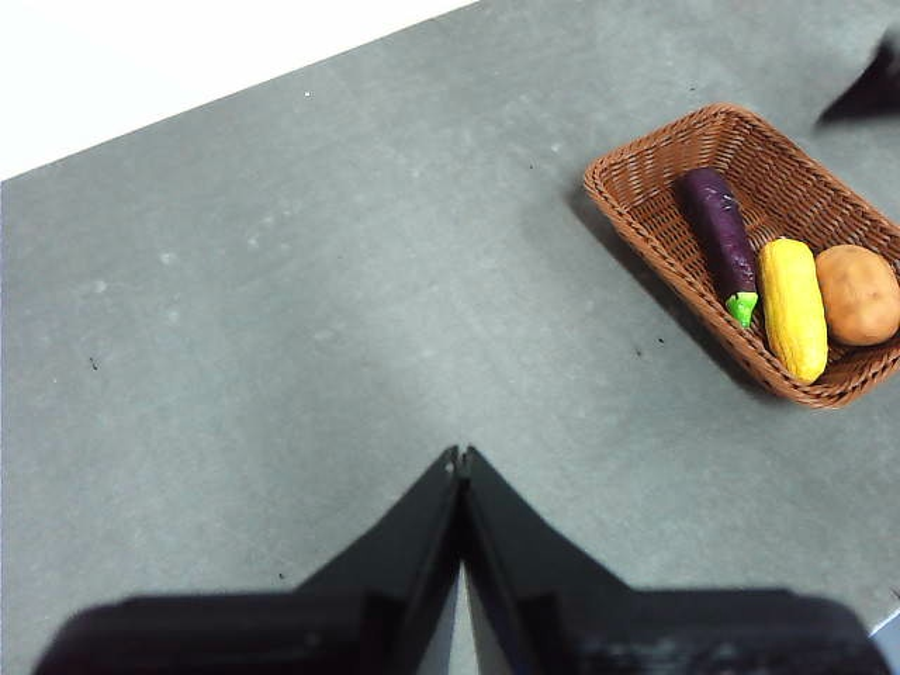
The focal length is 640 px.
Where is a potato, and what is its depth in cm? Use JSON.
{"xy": [858, 294], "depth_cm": 50.7}
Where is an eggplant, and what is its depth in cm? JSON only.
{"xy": [719, 232], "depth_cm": 57.3}
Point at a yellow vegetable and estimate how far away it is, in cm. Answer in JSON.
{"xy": [793, 307], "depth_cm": 51.1}
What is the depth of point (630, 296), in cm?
58.7
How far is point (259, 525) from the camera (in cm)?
48.4
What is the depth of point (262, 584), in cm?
46.1
